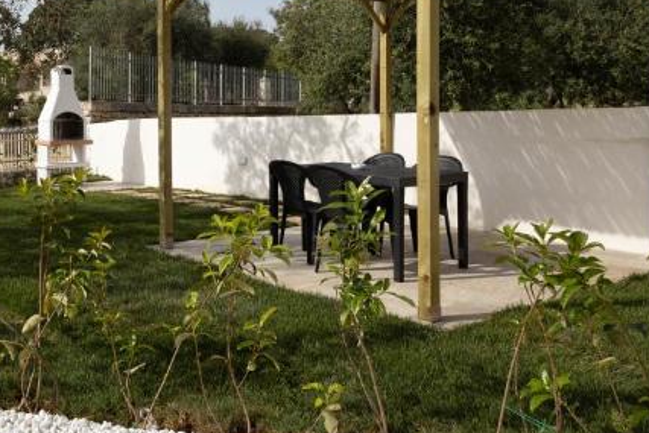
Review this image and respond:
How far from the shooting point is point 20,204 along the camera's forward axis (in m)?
10.2

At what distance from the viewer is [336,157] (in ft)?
35.1

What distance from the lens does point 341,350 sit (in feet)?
13.8

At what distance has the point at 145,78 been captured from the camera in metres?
17.3

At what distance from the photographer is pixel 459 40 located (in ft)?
45.5

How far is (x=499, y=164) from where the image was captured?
8.72 m

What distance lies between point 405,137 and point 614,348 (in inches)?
230

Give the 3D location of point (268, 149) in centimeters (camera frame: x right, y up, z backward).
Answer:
(-95, 110, -1151)

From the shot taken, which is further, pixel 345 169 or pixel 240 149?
pixel 240 149

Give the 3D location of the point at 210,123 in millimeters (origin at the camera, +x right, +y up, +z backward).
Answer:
(-2030, 1644, -12319)

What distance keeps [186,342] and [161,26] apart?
3.79 m

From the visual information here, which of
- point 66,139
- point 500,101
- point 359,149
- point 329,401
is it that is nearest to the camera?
point 329,401

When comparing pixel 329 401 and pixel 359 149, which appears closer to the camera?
pixel 329 401

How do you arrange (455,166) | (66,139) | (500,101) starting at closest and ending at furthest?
(455,166), (66,139), (500,101)

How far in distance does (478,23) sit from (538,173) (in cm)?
653

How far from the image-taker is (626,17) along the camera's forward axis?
18230 mm

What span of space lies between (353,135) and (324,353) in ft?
21.6

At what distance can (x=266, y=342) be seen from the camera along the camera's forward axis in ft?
12.4

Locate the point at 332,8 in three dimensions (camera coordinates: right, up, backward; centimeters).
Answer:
(13, 491, -1664)

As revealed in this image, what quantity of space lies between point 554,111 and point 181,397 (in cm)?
607

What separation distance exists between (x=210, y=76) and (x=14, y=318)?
14233mm

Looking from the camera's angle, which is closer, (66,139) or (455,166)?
(455,166)

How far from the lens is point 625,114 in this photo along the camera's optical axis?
781 centimetres
